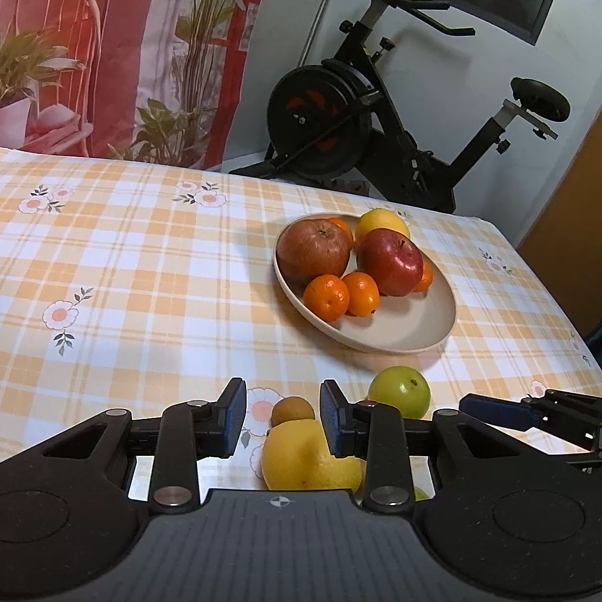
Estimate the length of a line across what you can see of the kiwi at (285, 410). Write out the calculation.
True size ≈ 2.7 cm
Opposite edges: (271, 413), (311, 406)
Apparent size = √((311 - 271)² + (413 - 406)²) = 41 px
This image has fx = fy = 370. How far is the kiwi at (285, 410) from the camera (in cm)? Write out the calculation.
Depth = focal length · true size / apparent size = 370 · 2.7 / 41 = 24.4 cm
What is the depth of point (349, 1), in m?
1.209
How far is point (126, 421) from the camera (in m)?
0.091
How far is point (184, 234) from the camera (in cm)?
36.6
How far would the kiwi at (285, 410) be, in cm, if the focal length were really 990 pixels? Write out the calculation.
Depth = focal length · true size / apparent size = 990 · 2.7 / 41 = 65.2 cm
